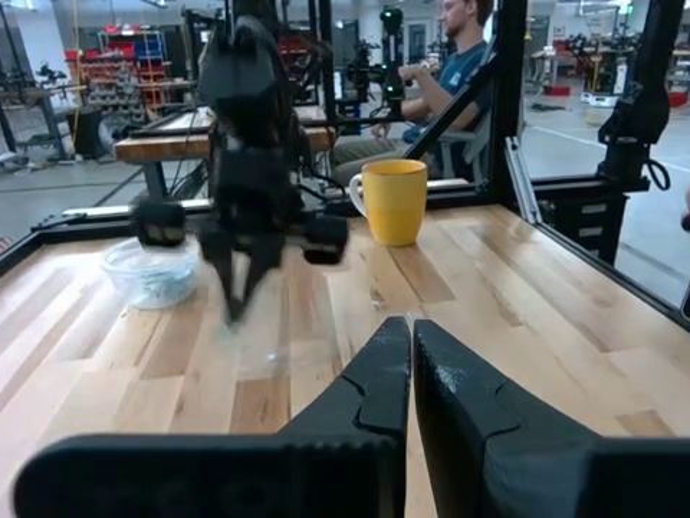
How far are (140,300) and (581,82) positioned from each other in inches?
190.55

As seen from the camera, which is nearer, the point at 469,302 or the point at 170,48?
the point at 469,302

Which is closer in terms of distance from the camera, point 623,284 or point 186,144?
point 623,284

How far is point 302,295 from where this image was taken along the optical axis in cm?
51.7

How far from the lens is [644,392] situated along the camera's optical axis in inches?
13.20

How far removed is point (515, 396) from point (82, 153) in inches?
203.65

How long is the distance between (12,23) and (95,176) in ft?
4.769

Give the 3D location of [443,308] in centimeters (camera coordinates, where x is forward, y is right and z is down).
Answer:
(47.2, 10.1, 5.1)

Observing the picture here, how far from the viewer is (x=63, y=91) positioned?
4408mm

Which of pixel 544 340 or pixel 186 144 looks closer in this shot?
pixel 544 340

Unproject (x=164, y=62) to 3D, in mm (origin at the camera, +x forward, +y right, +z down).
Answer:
(4193, -1583, -1726)

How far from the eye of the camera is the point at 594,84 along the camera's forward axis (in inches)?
168.38

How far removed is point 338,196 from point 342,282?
0.895 ft

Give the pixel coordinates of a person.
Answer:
(463, 65)

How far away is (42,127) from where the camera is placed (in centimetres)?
457.4

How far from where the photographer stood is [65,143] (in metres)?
4.564

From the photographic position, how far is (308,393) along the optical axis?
366 millimetres

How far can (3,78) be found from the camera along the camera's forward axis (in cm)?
430.2
